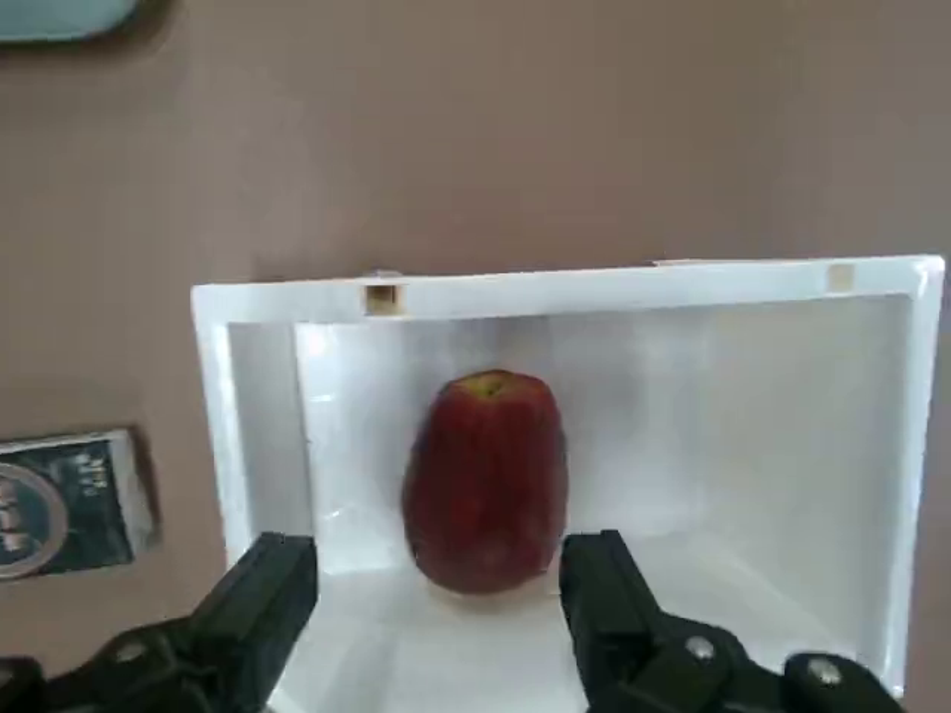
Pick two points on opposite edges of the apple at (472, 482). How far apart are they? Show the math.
Actual size ≈ 6.4 cm
Edges: (404, 482), (568, 482)
Size in the image = 568 - 404 = 164 px
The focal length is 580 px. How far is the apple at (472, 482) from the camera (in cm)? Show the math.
Depth = focal length * actual size / size in the image = 580 * 6.4 / 164 = 22.6 cm
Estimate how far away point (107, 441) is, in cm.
23.0
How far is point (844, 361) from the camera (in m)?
0.201
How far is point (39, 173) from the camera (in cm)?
22.8
